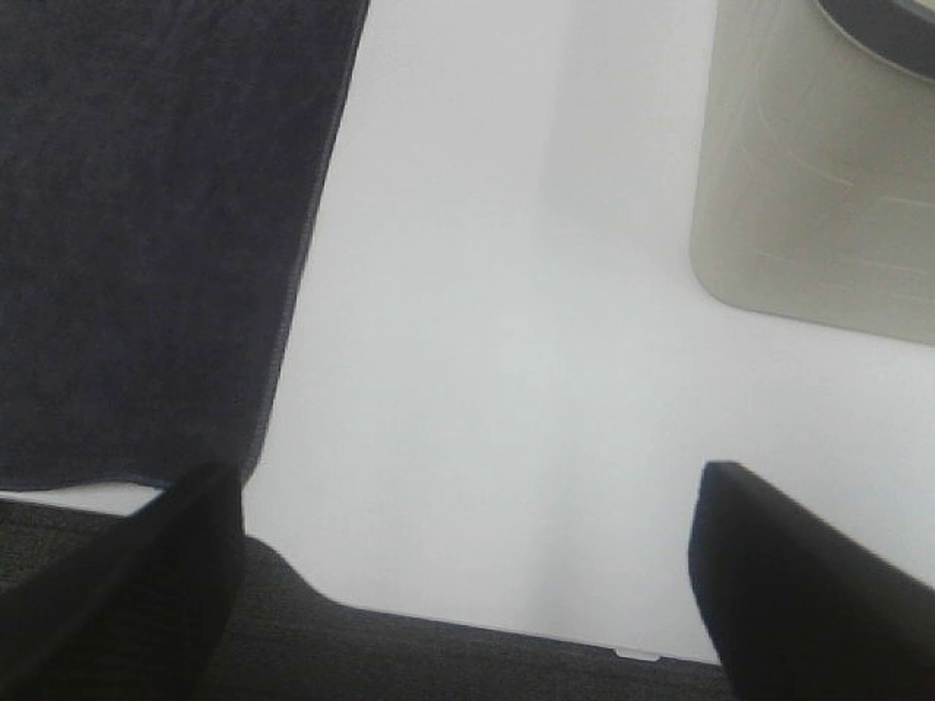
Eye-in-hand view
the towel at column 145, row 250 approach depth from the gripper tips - 0.29m
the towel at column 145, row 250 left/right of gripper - Left
